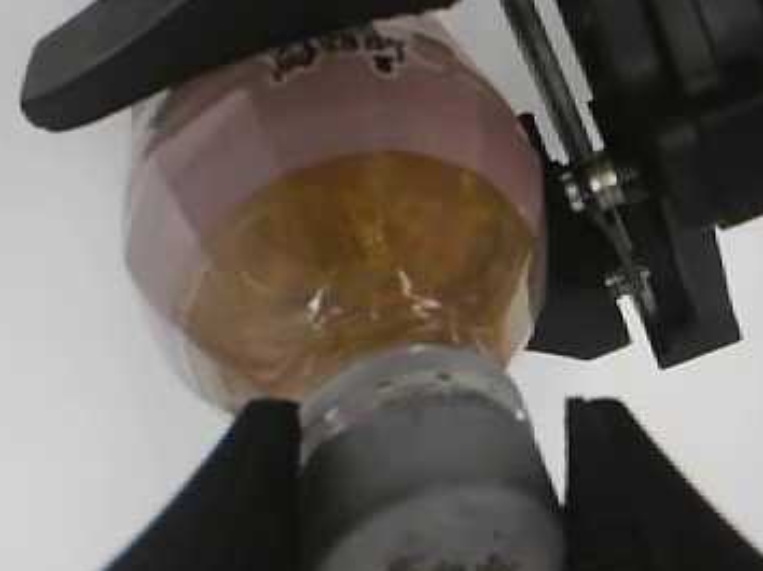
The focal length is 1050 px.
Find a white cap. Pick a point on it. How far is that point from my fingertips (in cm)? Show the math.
Where the fingertips would meet: pixel (436, 488), depth ~ 12.1 cm
White cap: pixel (425, 539), depth ~ 11.0 cm
Ahead = object depth - fingertip depth = 11.0 - 12.1 = -1.1 cm
Right of the fingertips ~ -0.1 cm
Down from the fingertips ~ 0.3 cm
Straight-line distance = sqrt(ahead**2 + right**2 + down**2) = sqrt((-1.1)**2 + (-0.1)**2 + 0.3**2) = 1.1 cm
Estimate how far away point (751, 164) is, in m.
0.15
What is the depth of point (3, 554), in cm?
37.6
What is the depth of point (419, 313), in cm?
13.6
